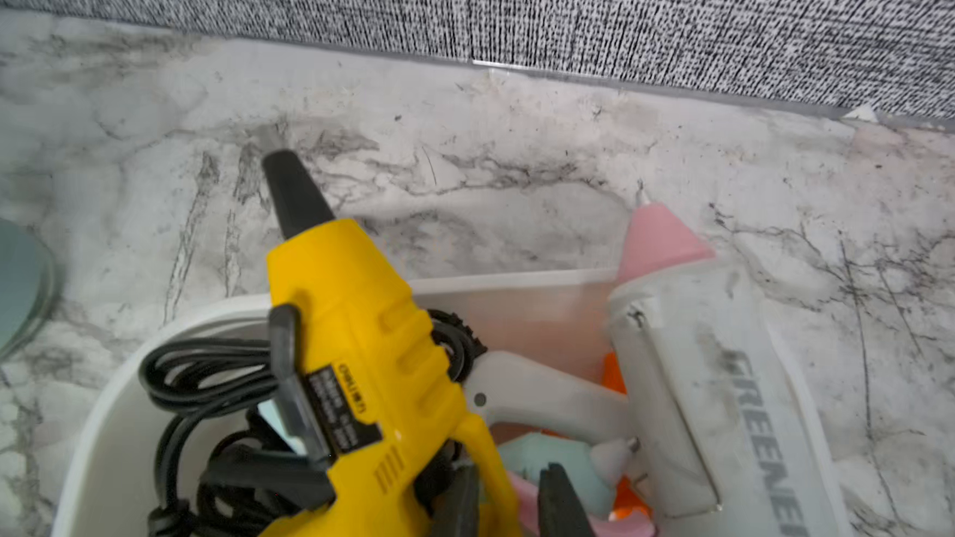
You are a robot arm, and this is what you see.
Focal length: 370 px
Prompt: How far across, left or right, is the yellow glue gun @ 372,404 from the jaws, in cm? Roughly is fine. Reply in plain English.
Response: The arm's lateral step to align the jaws with the yellow glue gun @ 372,404 is 3cm left.

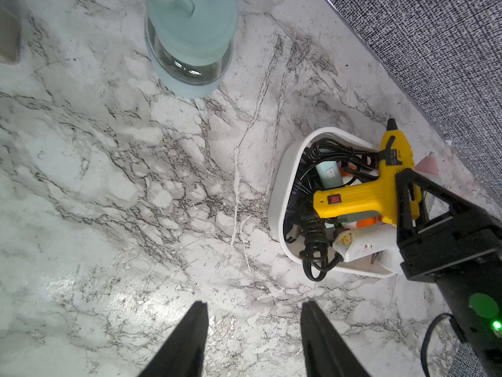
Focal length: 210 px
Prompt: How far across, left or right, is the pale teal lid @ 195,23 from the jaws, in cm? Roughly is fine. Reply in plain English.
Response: The arm's lateral step to align the jaws with the pale teal lid @ 195,23 is 4cm left.

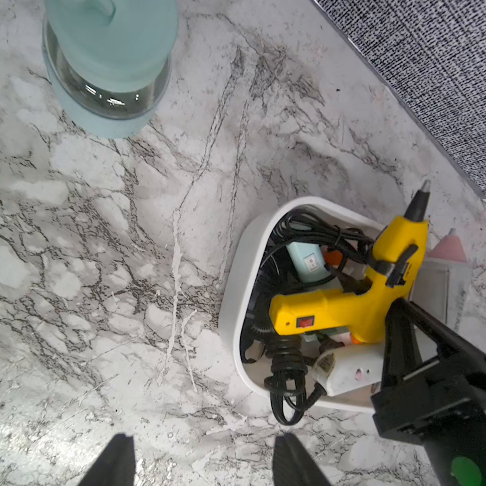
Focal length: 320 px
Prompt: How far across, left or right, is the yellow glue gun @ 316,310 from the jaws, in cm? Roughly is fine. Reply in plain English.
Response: The arm's lateral step to align the jaws with the yellow glue gun @ 316,310 is 9cm right.

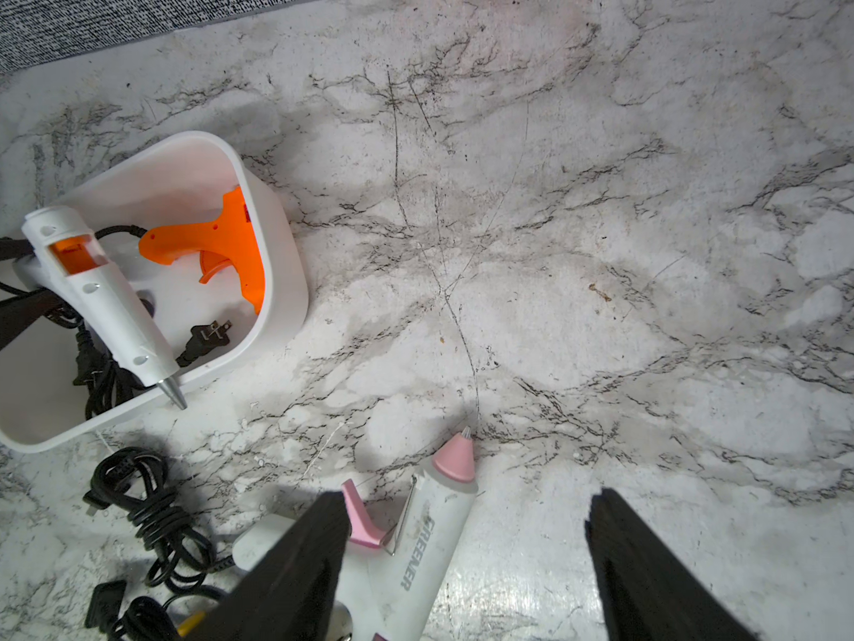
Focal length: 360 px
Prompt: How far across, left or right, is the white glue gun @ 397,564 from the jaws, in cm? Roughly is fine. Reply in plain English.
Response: The arm's lateral step to align the jaws with the white glue gun @ 397,564 is 5cm left.

